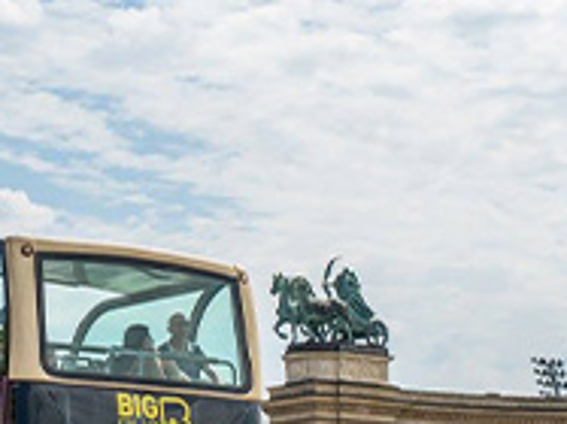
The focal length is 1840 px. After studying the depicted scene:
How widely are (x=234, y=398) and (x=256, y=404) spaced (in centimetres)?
25

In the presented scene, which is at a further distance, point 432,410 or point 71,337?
point 432,410

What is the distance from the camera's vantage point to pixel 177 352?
16.4m

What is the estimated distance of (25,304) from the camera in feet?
50.6

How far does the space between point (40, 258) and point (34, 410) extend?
1437 millimetres

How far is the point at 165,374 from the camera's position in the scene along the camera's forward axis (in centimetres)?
1616

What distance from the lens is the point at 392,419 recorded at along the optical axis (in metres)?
67.4

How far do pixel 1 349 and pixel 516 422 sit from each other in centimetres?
5630

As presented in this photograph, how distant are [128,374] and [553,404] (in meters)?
56.6

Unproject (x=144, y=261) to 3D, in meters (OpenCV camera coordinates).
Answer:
(-1.28, 0.46, 16.76)

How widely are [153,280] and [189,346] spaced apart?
76 cm

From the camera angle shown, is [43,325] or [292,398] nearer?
[43,325]

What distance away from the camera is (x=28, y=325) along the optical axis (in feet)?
50.4

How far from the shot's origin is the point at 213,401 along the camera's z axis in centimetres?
1611

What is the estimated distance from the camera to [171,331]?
16526mm

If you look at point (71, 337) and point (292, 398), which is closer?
point (71, 337)

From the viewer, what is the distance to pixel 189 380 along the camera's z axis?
16.2m

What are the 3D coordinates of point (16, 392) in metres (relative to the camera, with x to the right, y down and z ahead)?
(-2.21, 1.50, 15.10)

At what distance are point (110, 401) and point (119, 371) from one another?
1.46ft

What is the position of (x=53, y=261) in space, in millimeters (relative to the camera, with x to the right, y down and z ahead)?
(-2001, 435, 15871)

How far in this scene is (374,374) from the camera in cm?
6820
